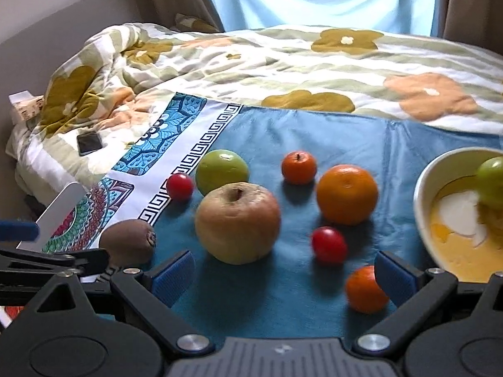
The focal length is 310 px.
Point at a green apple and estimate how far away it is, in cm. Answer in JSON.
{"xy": [219, 168], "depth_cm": 30.1}
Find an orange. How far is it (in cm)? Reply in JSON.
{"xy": [347, 192], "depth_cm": 26.4}
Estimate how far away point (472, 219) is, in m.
0.264
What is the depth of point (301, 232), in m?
0.288
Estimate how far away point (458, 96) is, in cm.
77.8
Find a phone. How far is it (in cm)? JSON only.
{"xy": [88, 142], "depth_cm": 82.1}
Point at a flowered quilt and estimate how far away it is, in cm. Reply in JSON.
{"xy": [116, 88], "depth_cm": 95.6}
